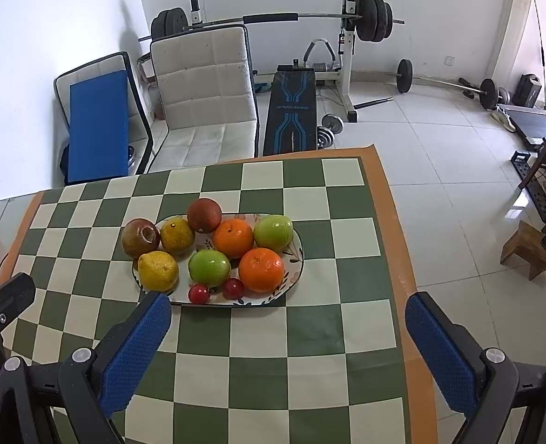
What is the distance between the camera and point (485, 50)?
1.692 m

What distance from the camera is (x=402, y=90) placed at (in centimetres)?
197.4

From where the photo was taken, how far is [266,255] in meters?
0.388

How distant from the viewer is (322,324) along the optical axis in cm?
38.1

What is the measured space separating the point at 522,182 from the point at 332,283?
1.836 meters

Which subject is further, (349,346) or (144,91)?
(144,91)

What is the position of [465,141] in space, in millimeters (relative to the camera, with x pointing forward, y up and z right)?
(1638, 561, 1358)

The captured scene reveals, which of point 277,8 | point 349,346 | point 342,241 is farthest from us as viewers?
point 277,8

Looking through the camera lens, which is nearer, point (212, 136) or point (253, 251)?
point (253, 251)

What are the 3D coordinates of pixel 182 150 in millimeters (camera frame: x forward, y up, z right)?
(1080, 280, -361)

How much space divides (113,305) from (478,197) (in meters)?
1.761

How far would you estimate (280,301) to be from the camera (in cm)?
40.6

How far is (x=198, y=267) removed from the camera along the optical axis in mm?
387

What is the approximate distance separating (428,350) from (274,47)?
224.0 cm

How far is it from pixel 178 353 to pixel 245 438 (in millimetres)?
153

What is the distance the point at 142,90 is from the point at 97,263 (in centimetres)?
176.8

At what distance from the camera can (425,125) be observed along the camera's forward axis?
1.753m

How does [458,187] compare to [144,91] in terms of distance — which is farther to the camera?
[144,91]

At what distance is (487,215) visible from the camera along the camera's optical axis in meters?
1.275

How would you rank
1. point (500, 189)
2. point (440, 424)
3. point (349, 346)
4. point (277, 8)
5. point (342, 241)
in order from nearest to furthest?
point (349, 346), point (342, 241), point (440, 424), point (500, 189), point (277, 8)

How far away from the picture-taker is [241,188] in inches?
21.05

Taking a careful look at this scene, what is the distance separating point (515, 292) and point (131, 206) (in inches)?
62.82

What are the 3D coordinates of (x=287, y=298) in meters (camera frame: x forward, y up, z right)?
(0.408, -0.112, 0.020)
